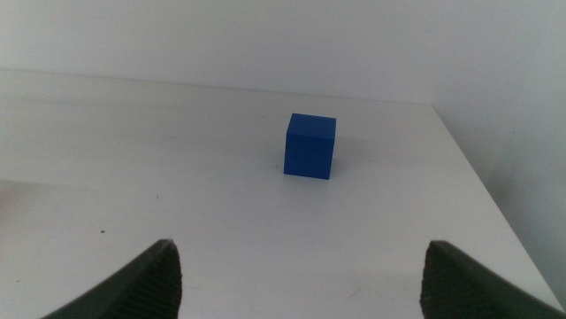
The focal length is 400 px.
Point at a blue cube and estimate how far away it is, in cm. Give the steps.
Location: (310, 145)
Edge pixels: (305, 176), (313, 115)
Size in the image = √((313 − 305)² + (176 − 115)²) = 62 px
Real size ≈ 7.1 cm
Depth = focal length × real size ÷ size in the image = 400 × 7.1 ÷ 62 = 45.8 cm
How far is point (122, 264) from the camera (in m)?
0.313
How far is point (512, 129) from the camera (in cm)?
64.4
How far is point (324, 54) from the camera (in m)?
0.620
